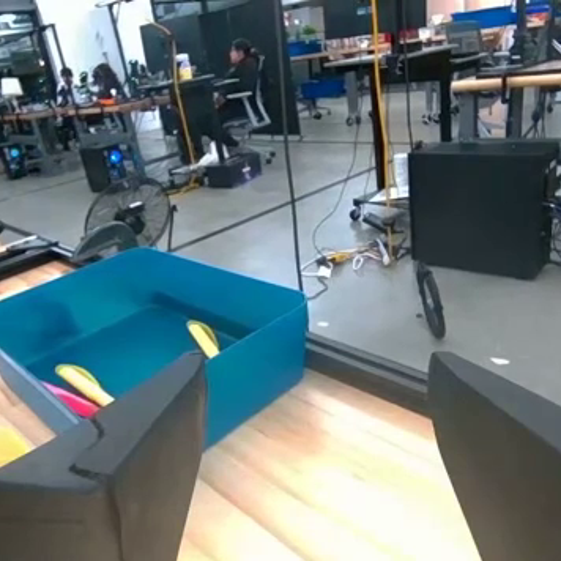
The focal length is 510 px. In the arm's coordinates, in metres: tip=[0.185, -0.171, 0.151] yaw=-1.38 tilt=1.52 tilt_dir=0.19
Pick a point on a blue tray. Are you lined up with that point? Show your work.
Blue tray: pixel (152, 341)
Where the gripper would land, going straight down: below the picture
Gap right in the picture ≈ -0.151 m
Gap up in the picture ≈ 0.348 m
Picture right, in the arm's axes = (cos(yaw), sin(yaw)) = (cos(-1.38), sin(-1.38)) = (0.190, -0.982)
Picture up, in the arm's axes = (-sin(yaw), cos(yaw)) = (0.982, 0.190)
Move = gap right × picture right + gap up × picture up = -0.151 × (0.190, -0.982) + 0.348 × (0.982, 0.190) = (0.313, 0.214) m
Goal = tip + move = (0.185, -0.171) + (0.313, 0.214) = (0.498, 0.043) m
Length of the move = √(0.313² + 0.214²) = 0.379 m
Lined up (within 0.02 m)? 0.379 ≥ 0.02, so no
